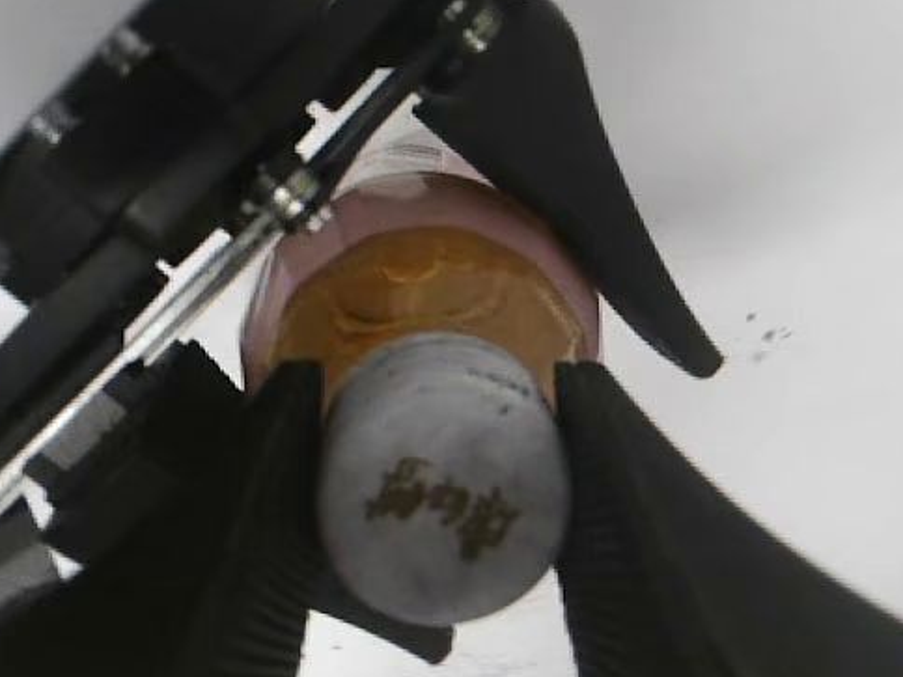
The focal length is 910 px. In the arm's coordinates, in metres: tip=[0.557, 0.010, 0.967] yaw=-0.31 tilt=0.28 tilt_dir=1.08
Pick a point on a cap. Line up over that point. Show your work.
Cap: at (443, 483)
Spot straight below the gripper: (443, 435)
Gap right in the image: about -0.002 m
Gap up in the image: about 0.004 m
Image right, in the arm's axes = (cos(yaw), sin(yaw)) = (cos(-0.31), sin(-0.31)) = (0.952, -0.305)
Image up, in the arm's axes = (-sin(yaw), cos(yaw)) = (0.305, 0.952)
Move = gap right * image right + gap up * image up = -0.002 * (0.952, -0.305) + 0.004 * (0.305, 0.952) = (-0.001, 0.004) m
Goal = tip + move = (0.557, 0.010) + (-0.001, 0.004) = (0.556, 0.014) m
Distance to move = sqrt((-0.001)^2 + 0.004^2) = 0.004 m
Lined up before the move (within 0.02 m)? 0.004 < 0.02, so yes
